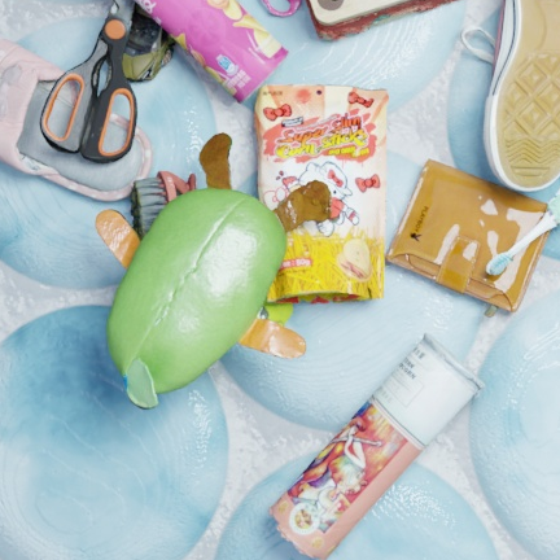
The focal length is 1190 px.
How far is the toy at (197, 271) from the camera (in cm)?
104.4
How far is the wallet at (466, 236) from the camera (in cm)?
109.4
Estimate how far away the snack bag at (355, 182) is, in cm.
110.3
